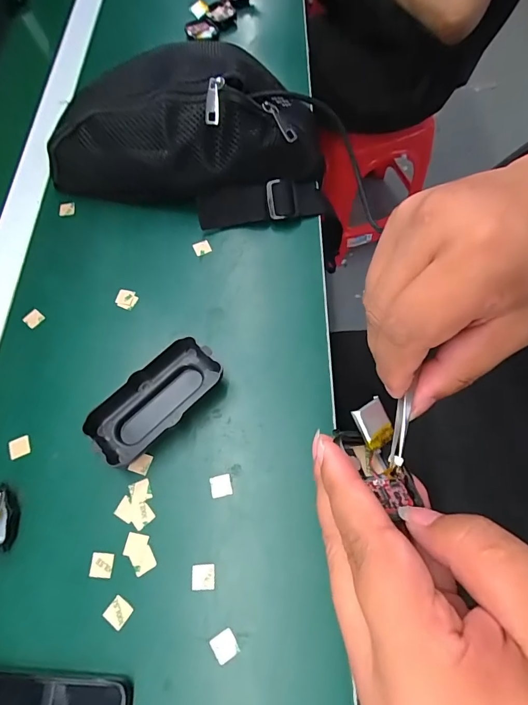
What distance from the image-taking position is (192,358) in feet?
1.08

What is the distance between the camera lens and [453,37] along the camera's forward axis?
53.7 centimetres

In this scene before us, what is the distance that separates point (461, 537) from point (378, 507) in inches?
1.19

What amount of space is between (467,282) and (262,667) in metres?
0.26

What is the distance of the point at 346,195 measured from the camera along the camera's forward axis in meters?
1.05

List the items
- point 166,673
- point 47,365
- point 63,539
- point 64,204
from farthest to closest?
1. point 64,204
2. point 47,365
3. point 63,539
4. point 166,673

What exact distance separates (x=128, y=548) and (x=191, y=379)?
0.13m

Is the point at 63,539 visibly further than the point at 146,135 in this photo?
No

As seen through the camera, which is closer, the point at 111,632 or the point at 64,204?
the point at 111,632

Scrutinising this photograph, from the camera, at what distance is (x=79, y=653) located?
25.6cm

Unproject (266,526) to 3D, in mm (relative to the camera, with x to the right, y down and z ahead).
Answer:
(2, 127, 284)

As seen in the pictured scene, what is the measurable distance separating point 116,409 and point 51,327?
116 mm

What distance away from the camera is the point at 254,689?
246 mm

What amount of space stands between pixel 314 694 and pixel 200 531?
0.395 feet

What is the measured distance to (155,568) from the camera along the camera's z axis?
0.28 meters

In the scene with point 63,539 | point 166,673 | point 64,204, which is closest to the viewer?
point 166,673

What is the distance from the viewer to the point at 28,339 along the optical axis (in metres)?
0.35

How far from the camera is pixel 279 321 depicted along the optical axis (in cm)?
36.2

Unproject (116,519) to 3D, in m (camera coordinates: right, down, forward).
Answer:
(-0.110, 0.125, 0.290)

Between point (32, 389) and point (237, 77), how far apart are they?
1.081 ft

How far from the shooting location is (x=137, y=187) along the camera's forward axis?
38.9cm

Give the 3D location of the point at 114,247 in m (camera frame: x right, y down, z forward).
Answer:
(-0.153, -0.107, 0.395)

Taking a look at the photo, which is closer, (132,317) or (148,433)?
(148,433)
